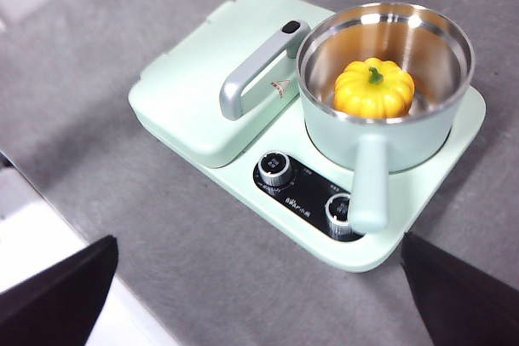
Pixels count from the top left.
> Which direction, left or right, aligns the end effector with the open pot at <388, 88>?
Right
> Suppose you drive the end effector forward by 0.6m. Would you still come up short of the open pot at <388, 88>? Return a boolean.
False
